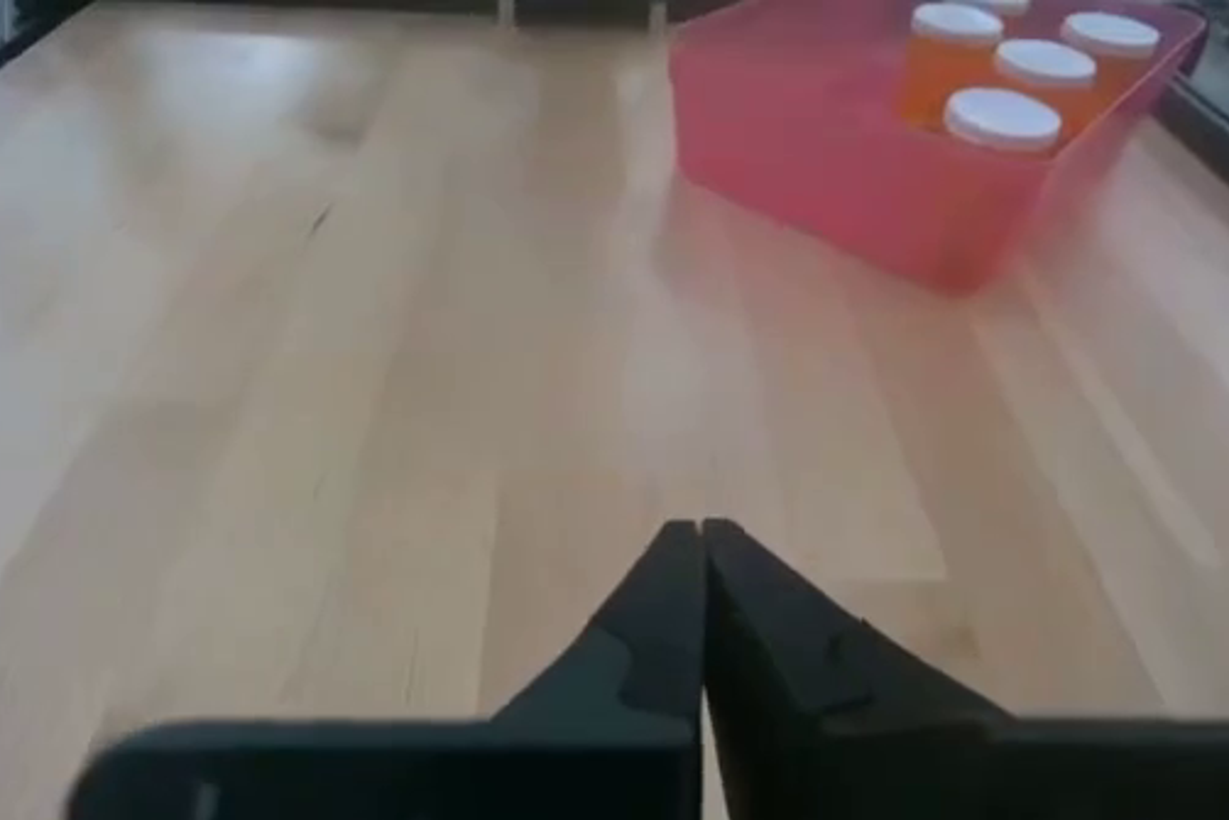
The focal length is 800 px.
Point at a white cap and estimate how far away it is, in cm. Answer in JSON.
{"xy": [995, 118], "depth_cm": 32.2}
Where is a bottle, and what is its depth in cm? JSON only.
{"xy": [960, 57], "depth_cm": 40.2}
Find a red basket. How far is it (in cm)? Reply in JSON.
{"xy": [799, 145], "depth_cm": 35.7}
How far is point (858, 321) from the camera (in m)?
0.337
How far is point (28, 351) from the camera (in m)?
0.294
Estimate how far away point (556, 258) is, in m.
0.360
